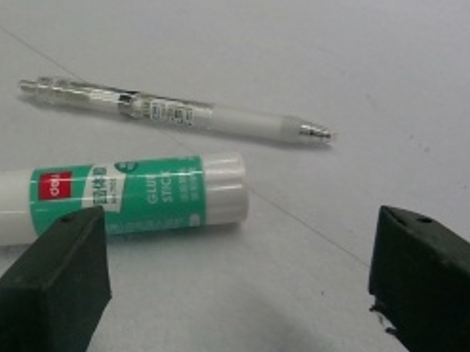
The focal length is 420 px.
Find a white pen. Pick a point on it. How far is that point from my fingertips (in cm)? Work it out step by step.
Where the fingertips would meet: at (235, 234), depth ≈ 11.2 cm
White pen: at (219, 118), depth ≈ 18.4 cm
Ahead = object depth - fingertip depth = 18.4 - 11.2 = 7.2 cm
Right of the fingertips ≈ -0.1 cm
Down from the fingertips ≈ -4.7 cm
Total distance = √(ahead² + right² + down²) = √(7.2² + (-0.1)² + (-4.7)²) = 8.6 cm
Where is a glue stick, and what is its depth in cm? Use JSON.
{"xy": [156, 195], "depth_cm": 13.6}
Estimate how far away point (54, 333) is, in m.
0.066
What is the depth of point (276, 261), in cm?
14.5
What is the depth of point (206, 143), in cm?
18.2
